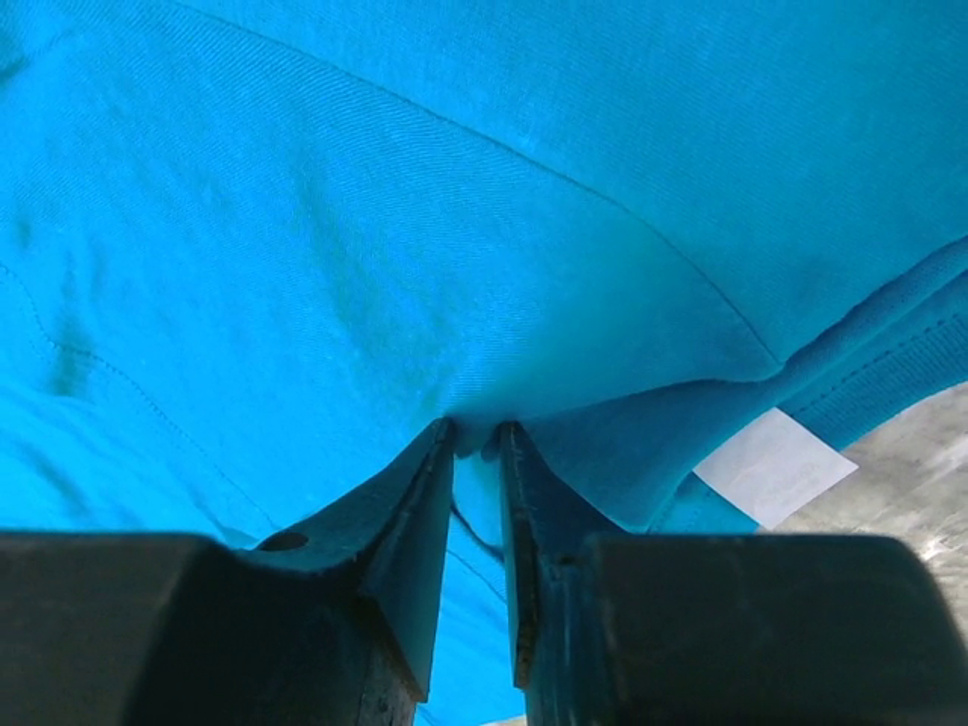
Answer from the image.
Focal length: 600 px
[request] For someone being photographed and looking back at this camera, is the cloth seen at (304, 230) on their left or right?
[reply] Right
[request] To centre the cloth seen at (304, 230) by trimming the frame, which side should I trim, left or right?
[reply] Right
